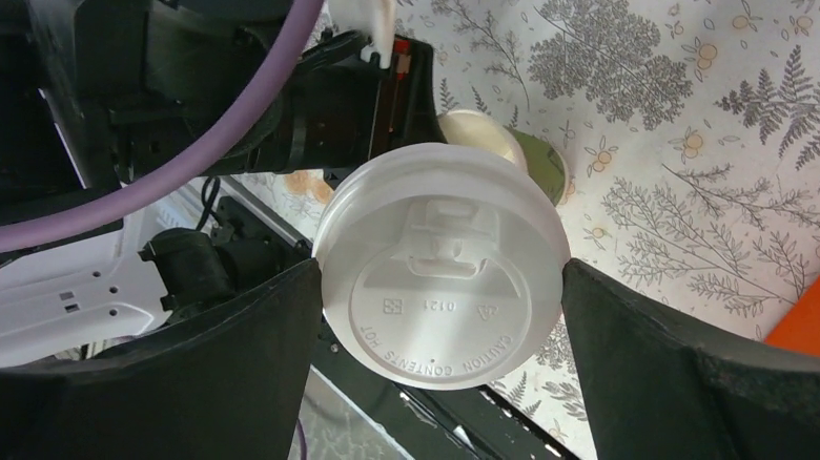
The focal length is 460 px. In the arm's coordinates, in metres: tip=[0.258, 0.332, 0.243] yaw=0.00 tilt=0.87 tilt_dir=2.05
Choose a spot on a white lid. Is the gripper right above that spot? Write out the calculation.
White lid: pixel (441, 252)
Spot straight below the gripper: (441, 268)
Error right in the picture: about 0.005 m
Error up in the picture: about 0.008 m
Picture right, in the arm's axes = (cos(yaw), sin(yaw)) = (cos(0.00), sin(0.00)) = (1.000, 0.000)
Picture up, in the arm's axes = (-sin(yaw), cos(yaw)) = (0.000, 1.000)
Move = error right * picture right + error up * picture up = 0.005 * (1.000, 0.000) + 0.008 * (0.000, 1.000) = (0.005, 0.008) m
New position = tip + move = (0.258, 0.332) + (0.005, 0.008) = (0.263, 0.340) m
Distance to move = sqrt(0.005^2 + 0.008^2) = 0.009 m
Lined up (within 0.02 m)? 0.009 < 0.02, so yes
